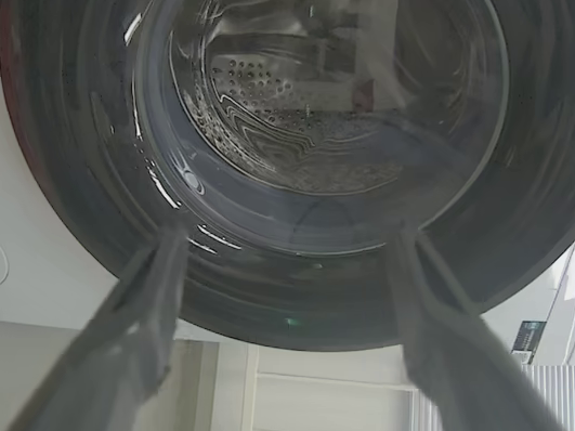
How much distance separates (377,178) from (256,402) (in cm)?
172.3

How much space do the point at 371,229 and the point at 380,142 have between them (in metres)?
0.09

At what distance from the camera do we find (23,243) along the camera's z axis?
0.58 meters

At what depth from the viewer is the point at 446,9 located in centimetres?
42.7

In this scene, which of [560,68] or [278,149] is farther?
[278,149]

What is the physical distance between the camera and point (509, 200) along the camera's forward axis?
455mm

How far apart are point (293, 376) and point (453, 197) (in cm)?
168.7

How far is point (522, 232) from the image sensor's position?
1.501 ft

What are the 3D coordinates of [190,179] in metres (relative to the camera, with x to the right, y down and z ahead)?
(-0.096, -0.036, 0.522)

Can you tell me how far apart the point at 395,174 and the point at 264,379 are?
1709 millimetres

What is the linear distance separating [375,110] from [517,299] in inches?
9.78

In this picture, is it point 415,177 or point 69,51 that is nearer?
point 69,51

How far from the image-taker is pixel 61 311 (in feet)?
2.08

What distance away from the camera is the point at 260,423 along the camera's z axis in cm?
203.4

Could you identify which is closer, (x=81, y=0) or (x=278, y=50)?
(x=81, y=0)

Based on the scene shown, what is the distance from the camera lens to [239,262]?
1.718 ft

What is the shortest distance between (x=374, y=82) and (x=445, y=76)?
0.205 ft

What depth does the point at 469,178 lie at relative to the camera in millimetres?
472

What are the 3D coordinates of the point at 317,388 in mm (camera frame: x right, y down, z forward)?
(111, 657, 2030)

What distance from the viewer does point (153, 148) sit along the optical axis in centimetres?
49.0

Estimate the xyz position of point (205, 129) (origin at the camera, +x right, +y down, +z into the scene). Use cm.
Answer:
(-8.3, -8.6, 52.7)
